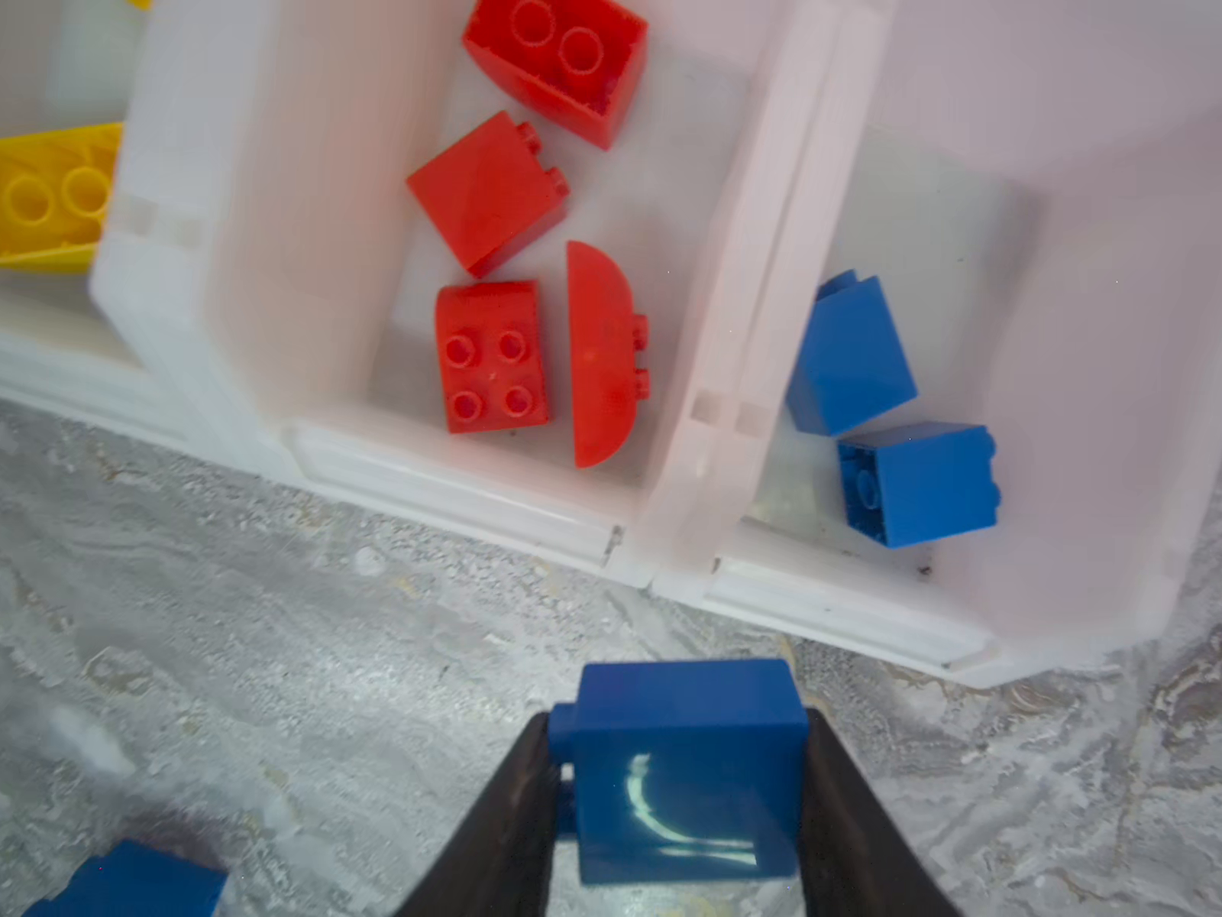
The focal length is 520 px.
**To approach the blue brick at column 852, row 377 from the side facing the red lego at column 486, row 192, do I come in from the left or right, in the camera view?
A. left B. right**
A.

**Is the red lego at column 486, row 192 the wrong answer to 'which is more to the left in this image, the red lego at column 486, row 192 or the blue brick at column 852, row 377?'
A. no B. yes**
A.

**Working up from the photo's lower edge, would the red lego at column 486, row 192 be met sooner than the blue brick at column 852, row 377?
A. yes B. no**
B.

